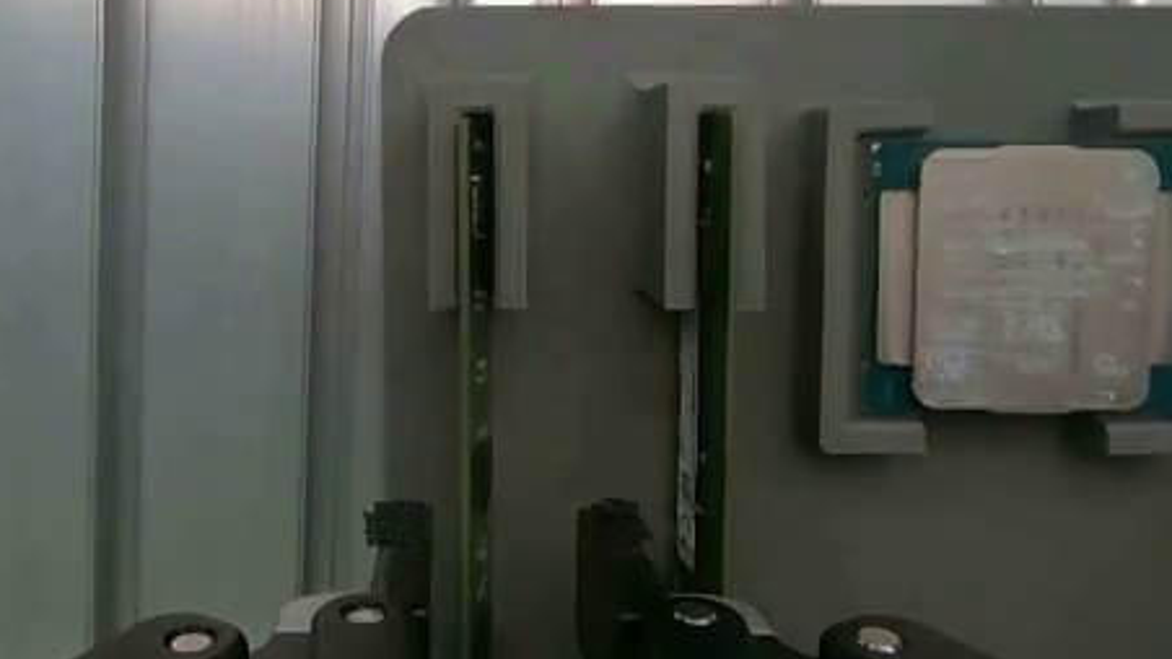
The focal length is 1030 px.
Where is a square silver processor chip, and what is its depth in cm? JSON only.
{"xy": [1035, 234], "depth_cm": 16.2}
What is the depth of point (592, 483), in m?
0.179
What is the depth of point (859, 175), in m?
0.165
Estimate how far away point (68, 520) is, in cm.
19.5
